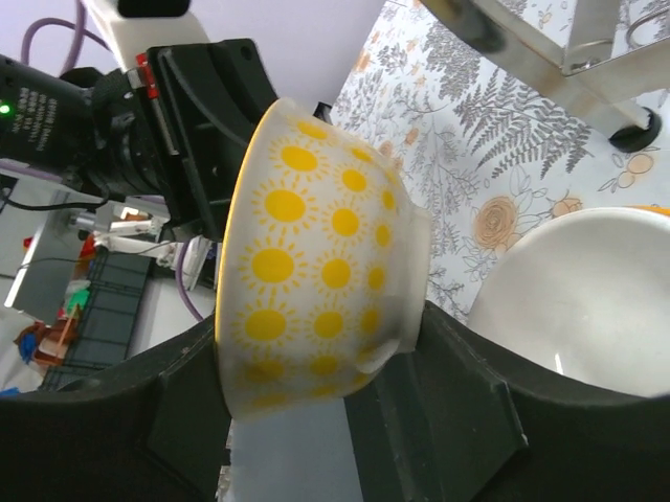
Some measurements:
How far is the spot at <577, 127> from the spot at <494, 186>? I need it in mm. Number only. 67
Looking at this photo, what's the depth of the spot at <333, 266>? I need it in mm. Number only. 110
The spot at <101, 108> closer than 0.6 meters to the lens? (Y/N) Y.
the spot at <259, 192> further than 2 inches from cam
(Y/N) Y.
